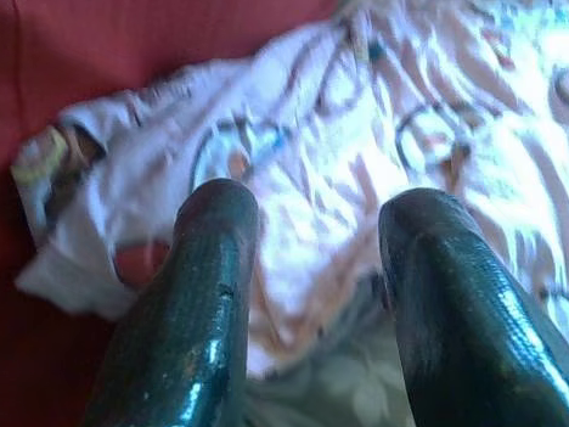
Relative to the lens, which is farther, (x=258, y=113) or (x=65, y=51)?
(x=258, y=113)

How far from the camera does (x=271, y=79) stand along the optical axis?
0.620m

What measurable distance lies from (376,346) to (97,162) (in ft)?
1.058

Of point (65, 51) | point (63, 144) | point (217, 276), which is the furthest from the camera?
point (63, 144)

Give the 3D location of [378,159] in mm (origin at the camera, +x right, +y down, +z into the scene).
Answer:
(115, -65, 602)

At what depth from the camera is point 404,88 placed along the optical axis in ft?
2.320

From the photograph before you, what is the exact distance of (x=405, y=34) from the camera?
0.810 meters

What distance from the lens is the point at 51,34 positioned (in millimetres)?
382

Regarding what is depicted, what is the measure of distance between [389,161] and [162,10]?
0.315 m

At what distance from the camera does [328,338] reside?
1.425 ft

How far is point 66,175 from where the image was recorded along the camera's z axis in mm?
475

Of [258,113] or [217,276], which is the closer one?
[217,276]

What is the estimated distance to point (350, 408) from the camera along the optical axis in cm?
44.7

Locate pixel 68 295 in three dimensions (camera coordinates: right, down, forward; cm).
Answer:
(-20.6, 7.8, 47.3)

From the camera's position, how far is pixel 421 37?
810 mm

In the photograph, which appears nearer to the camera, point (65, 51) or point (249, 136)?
point (65, 51)

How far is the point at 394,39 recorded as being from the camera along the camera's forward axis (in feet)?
2.610

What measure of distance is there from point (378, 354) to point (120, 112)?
0.350 m

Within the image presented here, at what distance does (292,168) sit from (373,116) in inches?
7.06

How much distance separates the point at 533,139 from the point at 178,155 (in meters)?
0.370

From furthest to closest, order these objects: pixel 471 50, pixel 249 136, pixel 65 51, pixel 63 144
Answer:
pixel 471 50 → pixel 249 136 → pixel 63 144 → pixel 65 51

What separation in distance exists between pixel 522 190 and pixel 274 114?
0.917 ft

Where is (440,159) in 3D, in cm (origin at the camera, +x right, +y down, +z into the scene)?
(17.6, -6.0, 55.4)
